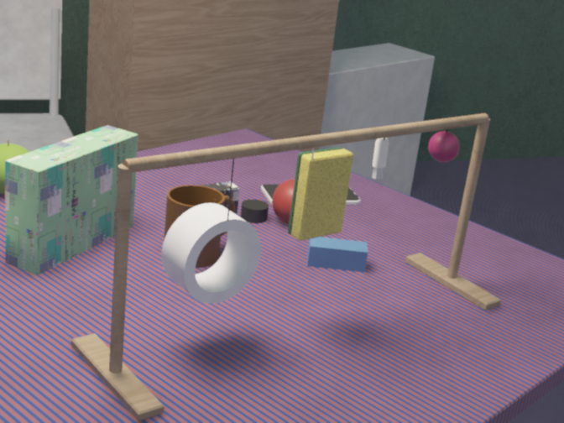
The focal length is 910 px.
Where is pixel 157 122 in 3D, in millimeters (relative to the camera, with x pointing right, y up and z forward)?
(-357, 253, 2619)

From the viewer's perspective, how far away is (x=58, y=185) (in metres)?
1.178

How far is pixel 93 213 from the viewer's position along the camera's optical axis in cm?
126.4

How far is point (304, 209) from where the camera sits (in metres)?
1.071

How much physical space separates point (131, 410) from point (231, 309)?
25.7cm

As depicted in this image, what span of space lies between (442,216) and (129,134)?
55.6cm

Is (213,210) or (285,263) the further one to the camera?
(285,263)

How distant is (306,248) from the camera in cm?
136.0

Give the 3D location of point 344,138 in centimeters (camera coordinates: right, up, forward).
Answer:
(7.2, 8.5, 105.8)

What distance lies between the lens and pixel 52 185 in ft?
3.830

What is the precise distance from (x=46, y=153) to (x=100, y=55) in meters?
1.429

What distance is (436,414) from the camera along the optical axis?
39.50 inches

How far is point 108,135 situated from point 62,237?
0.165 meters

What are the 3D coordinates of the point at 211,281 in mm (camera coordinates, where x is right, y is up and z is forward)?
(-81, -81, 1062)

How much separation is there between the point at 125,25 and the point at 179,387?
5.404 feet

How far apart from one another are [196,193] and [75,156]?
0.187 m

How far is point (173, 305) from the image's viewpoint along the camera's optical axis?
3.810 feet

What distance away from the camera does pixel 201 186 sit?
129.6cm

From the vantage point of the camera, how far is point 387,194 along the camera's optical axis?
160.6 centimetres
